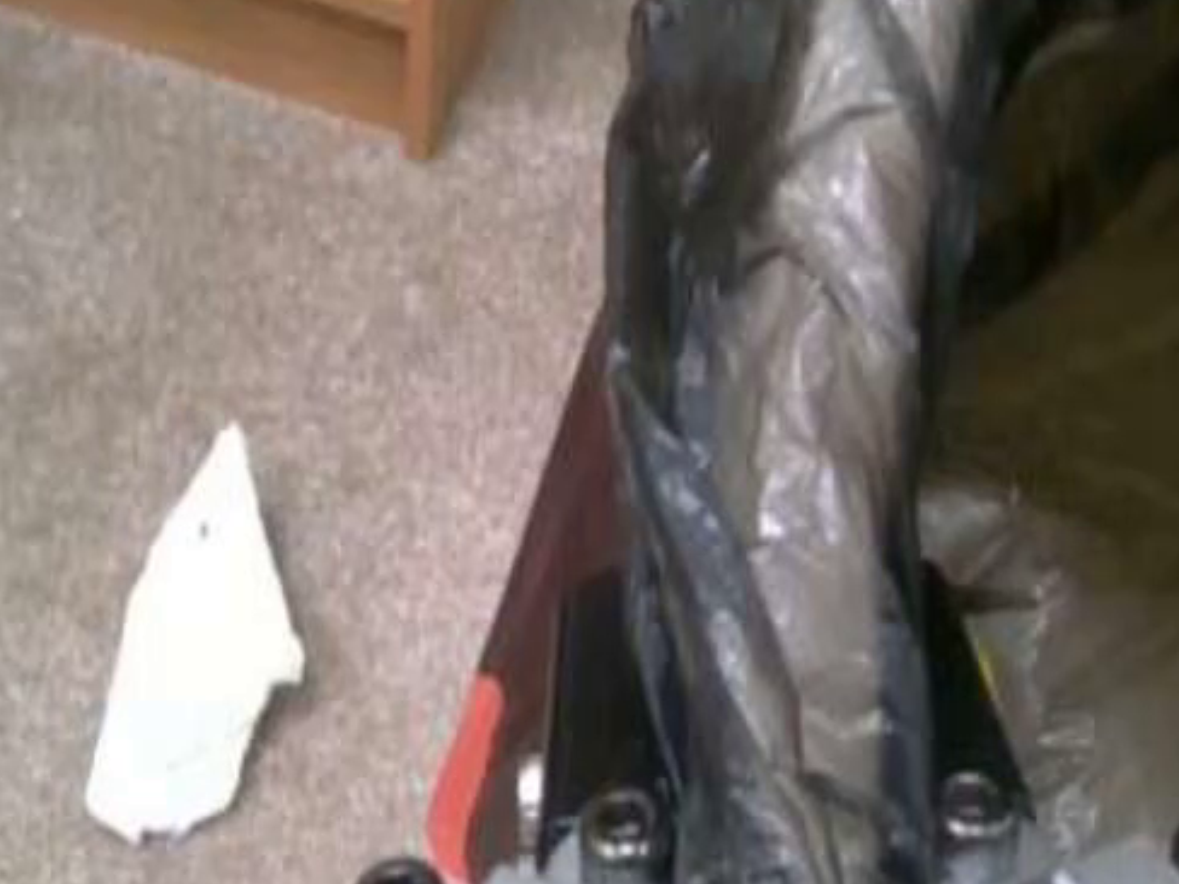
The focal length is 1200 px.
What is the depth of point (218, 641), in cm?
44.3
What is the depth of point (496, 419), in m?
0.57
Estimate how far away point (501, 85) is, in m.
0.70
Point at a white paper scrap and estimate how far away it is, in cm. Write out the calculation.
Pixel: (189, 646)
Edges: (125, 618), (306, 661)
Span in the image = √((306 - 125)² + (661 - 618)²) = 186 px
Physical span ≈ 6.9 cm
Depth = focal length · physical span / span in the image = 1200 · 6.9 / 186 = 44.5 cm
